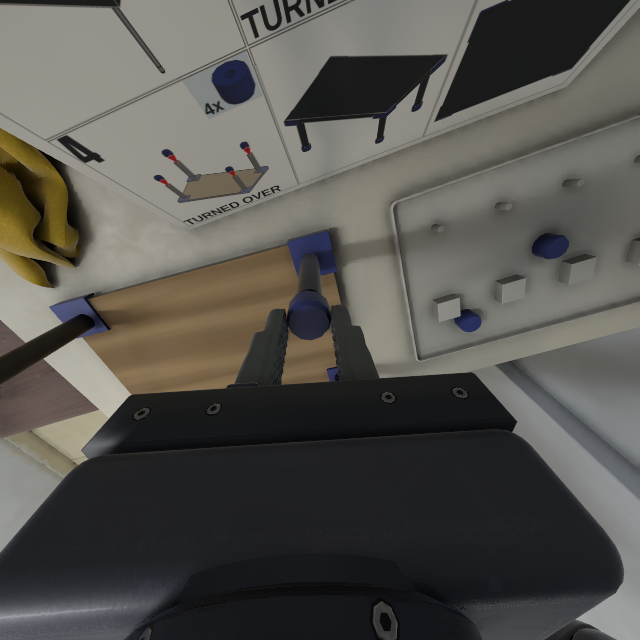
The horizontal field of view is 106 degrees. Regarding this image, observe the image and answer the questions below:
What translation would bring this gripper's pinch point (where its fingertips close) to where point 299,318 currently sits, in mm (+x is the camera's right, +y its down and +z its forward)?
(-6, -1, -11)

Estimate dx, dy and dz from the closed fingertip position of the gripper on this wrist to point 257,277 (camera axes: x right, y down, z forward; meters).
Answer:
(-0.071, -0.053, 0.139)

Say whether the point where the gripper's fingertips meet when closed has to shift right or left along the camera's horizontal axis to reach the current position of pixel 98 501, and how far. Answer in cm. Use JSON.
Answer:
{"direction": "left", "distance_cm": 3.8}

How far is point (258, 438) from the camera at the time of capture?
0.060 metres

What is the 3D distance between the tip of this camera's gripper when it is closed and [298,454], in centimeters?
11.3

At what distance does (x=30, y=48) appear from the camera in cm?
10.8

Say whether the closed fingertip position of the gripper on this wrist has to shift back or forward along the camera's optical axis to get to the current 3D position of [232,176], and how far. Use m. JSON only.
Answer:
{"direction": "forward", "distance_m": 0.057}

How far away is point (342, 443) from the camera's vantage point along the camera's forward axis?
2.27 inches

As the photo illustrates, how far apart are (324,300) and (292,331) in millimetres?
30

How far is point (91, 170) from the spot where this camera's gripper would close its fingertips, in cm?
19.1

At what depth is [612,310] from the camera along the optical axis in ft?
1.193

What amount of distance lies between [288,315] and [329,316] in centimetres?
2.6

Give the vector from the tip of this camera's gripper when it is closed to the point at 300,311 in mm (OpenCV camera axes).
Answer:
(-5, -5, -13)

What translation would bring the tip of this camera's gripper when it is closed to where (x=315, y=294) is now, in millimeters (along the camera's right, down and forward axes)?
(4, -17, -2)

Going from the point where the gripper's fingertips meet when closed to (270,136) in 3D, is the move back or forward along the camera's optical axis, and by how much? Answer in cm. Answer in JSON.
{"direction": "forward", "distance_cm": 2.7}

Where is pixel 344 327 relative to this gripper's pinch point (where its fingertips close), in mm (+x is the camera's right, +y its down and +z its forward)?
(21, 4, -33)

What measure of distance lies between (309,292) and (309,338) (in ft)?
0.102

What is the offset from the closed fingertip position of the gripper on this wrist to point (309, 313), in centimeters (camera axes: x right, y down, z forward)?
(0.1, -0.4, -1.2)

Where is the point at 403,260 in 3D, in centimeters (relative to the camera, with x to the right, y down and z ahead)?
(10.8, -7.7, 31.2)

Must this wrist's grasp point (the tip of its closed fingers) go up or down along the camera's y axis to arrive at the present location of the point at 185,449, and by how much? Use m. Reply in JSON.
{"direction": "down", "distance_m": 0.033}
